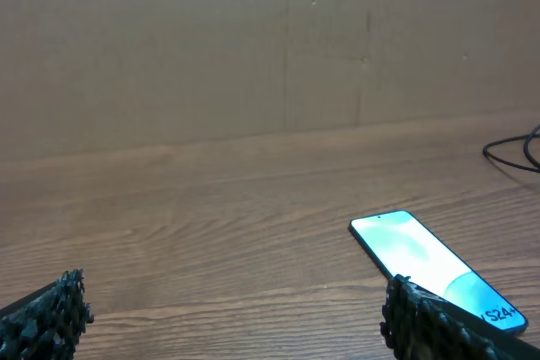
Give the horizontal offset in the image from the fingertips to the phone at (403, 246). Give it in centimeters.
right: 16.8
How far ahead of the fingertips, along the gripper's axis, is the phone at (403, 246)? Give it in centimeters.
19.6
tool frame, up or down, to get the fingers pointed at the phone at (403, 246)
down
